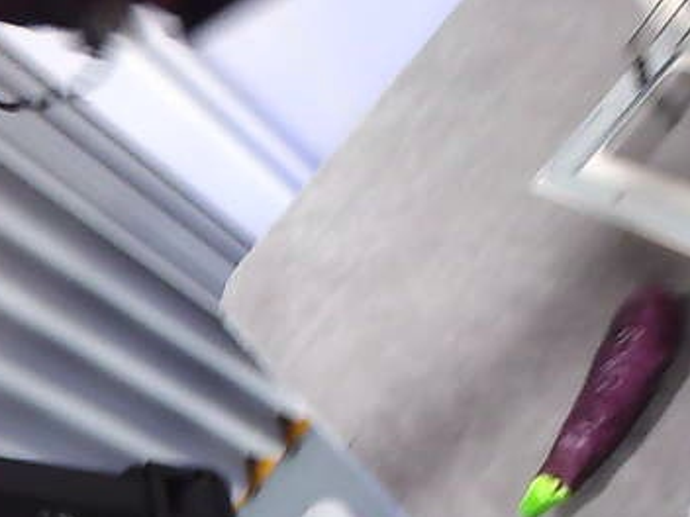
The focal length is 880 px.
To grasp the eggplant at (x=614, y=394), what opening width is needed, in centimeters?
About 3.9 cm

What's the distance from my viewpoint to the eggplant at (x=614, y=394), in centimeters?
About 53.9 cm

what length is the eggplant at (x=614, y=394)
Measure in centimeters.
About 14.9 cm

